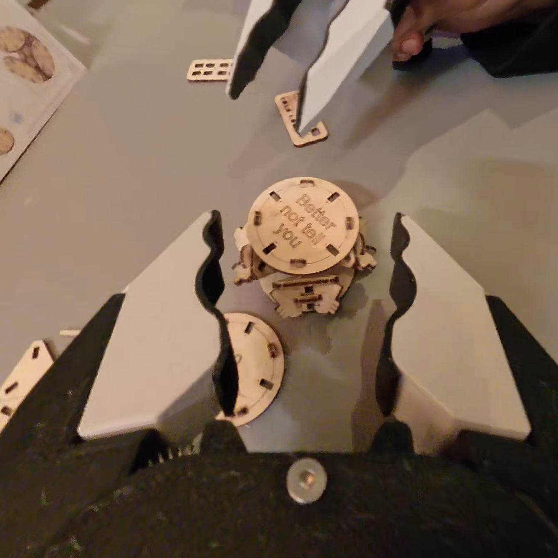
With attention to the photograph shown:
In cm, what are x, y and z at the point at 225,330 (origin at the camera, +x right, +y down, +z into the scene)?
(-1.2, 1.2, 8.3)

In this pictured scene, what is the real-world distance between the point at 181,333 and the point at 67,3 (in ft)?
1.41

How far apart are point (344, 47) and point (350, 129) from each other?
0.275 ft

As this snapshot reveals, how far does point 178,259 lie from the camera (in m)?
0.11

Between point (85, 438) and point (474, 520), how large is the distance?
6.3 centimetres

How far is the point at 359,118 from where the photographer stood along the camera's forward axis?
0.23 meters

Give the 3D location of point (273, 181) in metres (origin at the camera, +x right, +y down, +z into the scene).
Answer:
(-0.002, -0.064, 0.215)

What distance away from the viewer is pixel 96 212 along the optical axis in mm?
225

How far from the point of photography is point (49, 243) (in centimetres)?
22.0

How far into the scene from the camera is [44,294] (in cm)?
20.5

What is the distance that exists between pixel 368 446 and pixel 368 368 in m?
0.03

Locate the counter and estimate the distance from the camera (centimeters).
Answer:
(128, 196), 22.7 centimeters

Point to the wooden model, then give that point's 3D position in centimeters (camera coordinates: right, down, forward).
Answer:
(302, 241), at (1.2, -1.8, 15.4)

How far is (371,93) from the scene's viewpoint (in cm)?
23.4

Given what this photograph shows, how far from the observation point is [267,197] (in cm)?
16.4

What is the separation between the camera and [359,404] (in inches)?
6.18
